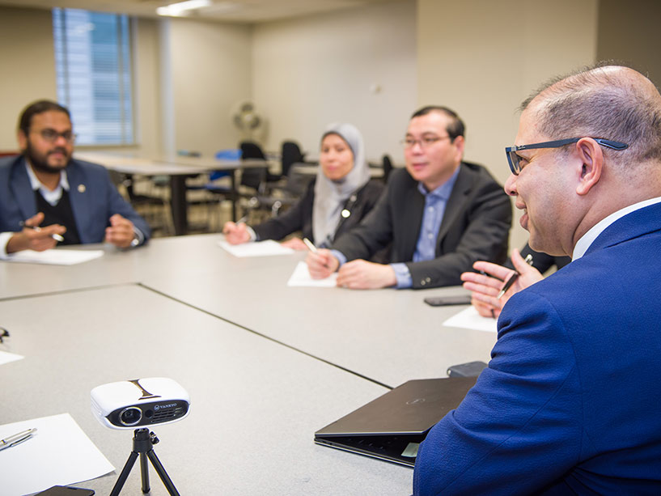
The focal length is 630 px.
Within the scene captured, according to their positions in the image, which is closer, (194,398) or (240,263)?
(194,398)

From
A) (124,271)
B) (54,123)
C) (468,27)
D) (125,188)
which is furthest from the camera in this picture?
(125,188)

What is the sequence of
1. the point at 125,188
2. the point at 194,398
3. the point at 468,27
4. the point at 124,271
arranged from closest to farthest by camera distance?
1. the point at 194,398
2. the point at 124,271
3. the point at 468,27
4. the point at 125,188

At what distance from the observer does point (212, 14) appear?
31.4 feet

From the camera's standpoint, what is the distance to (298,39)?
33.3ft

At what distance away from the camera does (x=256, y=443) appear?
1136 mm

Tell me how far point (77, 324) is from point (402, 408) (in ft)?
3.52

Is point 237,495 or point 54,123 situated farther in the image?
point 54,123

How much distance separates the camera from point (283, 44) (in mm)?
10430

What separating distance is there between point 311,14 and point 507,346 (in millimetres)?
9756

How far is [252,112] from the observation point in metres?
10.8

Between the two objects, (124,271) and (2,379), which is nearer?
(2,379)

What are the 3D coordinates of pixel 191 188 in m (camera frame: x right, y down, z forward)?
(-1.66, -0.72, 7.56)

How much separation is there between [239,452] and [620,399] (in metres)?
0.63

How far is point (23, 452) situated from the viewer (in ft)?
3.56

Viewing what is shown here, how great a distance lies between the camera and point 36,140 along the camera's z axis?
289cm

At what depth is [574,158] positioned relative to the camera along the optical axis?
36.7 inches

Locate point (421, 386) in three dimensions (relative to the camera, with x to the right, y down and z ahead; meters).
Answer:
(0.18, 0.28, 1.27)

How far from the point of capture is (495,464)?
804mm

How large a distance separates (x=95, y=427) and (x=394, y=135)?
26.1ft

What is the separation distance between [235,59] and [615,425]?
35.5ft

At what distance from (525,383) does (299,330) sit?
104 centimetres

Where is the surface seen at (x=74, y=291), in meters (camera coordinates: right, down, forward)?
(-0.88, 0.15, 2.16)
